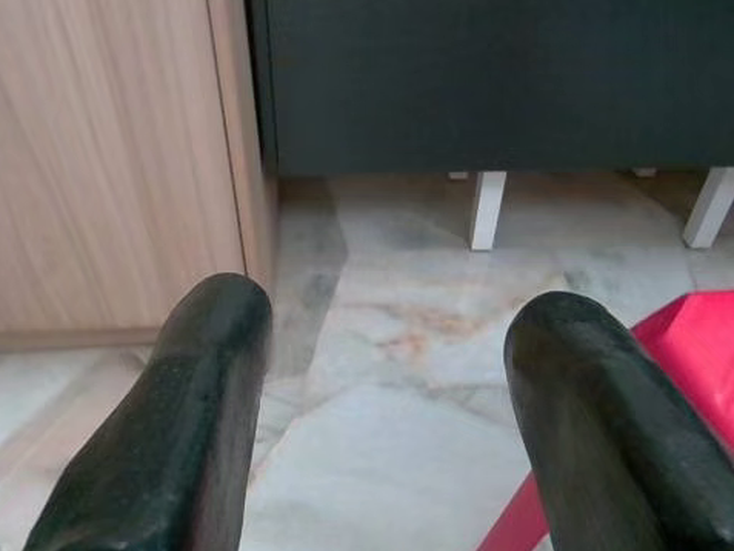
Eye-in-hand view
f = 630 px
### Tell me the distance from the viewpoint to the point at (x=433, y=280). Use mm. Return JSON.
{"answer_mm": 1069}

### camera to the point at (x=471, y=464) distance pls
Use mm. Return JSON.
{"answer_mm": 790}

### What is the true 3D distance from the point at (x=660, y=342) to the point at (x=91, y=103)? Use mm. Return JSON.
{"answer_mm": 558}

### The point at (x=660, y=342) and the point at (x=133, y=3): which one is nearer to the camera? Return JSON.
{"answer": "point at (x=660, y=342)"}

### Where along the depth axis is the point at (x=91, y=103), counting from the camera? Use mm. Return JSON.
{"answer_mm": 619}

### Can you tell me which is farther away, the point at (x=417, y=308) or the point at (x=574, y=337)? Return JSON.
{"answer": "point at (x=417, y=308)"}

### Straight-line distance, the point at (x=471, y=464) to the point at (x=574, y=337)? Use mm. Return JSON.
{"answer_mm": 745}

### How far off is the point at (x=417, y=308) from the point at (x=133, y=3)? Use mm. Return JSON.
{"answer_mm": 617}

